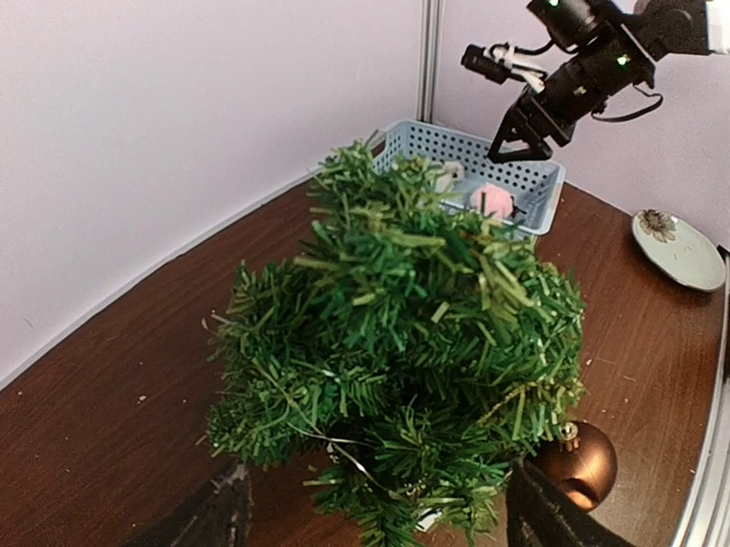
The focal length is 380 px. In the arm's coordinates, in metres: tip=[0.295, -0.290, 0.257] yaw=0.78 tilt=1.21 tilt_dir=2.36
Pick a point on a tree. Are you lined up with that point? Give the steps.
Tree: pixel (376, 514)
Going straight down, the gripper lands at: (379, 532)
Gap right in the picture ≈ -0.002 m
Gap up in the picture ≈ 0.008 m
Picture right, in the arm's axes = (cos(yaw), sin(yaw)) = (cos(0.78), sin(0.78)) = (0.711, 0.703)
Picture up, in the arm's axes = (-sin(yaw), cos(yaw)) = (-0.703, 0.711)
Move = gap right * picture right + gap up * picture up = -0.002 * (0.711, 0.703) + 0.008 * (-0.703, 0.711) = (-0.007, 0.004) m
New position = tip + move = (0.295, -0.290) + (-0.007, 0.004) = (0.288, -0.286) m
Length of the move = sqrt((-0.007)^2 + 0.004^2) = 0.008 m
Lined up (within 0.02 m)? 0.008 < 0.02, so yes
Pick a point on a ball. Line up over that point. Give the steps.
Ball: pixel (576, 462)
Going straight down, the gripper lands at: (379, 532)
Gap right in the picture ≈ 0.087 m
Gap up in the picture ≈ 0.018 m
Picture right, in the arm's axes = (cos(yaw), sin(yaw)) = (cos(0.78), sin(0.78)) = (0.711, 0.703)
Picture up, in the arm's axes = (-sin(yaw), cos(yaw)) = (-0.703, 0.711)
Move = gap right * picture right + gap up * picture up = 0.087 * (0.711, 0.703) + 0.018 * (-0.703, 0.711) = (0.049, 0.074) m
New position = tip + move = (0.295, -0.290) + (0.049, 0.074) = (0.344, -0.216) m
Length of the move = sqrt(0.049^2 + 0.074^2) = 0.089 m
Lined up to begin with (within 0.02 m)? 0.089 >= 0.02, so no
